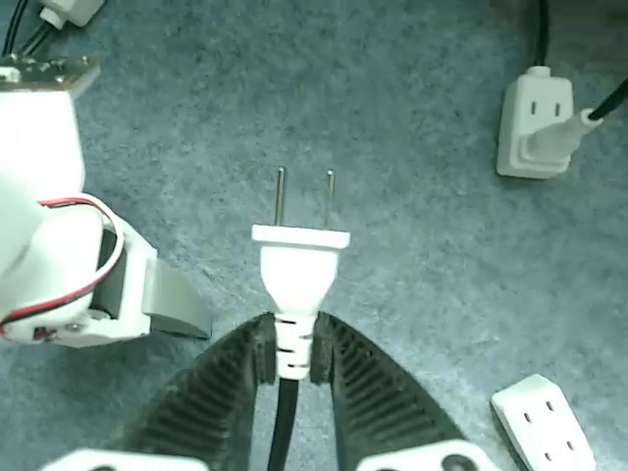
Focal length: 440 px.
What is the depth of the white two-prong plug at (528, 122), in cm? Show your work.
Real size ≈ 4.2 cm
Endpoints: (504, 104), (570, 154)
Size in the image = √((570 - 504)² + (154 - 104)²) = 83 px
Depth = focal length × real size / size in the image = 440 × 4.2 / 83 = 22.3 cm
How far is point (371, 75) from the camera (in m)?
0.239
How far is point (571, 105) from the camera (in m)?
0.216
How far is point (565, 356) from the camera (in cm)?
23.2
